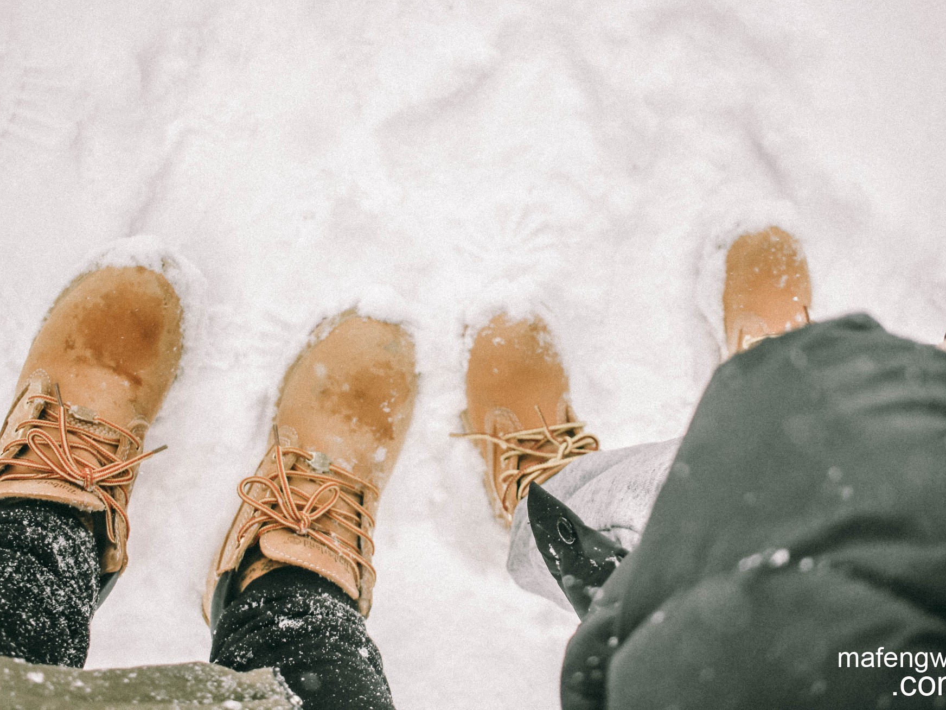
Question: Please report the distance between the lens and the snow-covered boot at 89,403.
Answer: Approx. 23.1 in.

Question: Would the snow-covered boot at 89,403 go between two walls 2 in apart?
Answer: No.

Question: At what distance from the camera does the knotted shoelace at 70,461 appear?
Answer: Approx. 21.0 in.

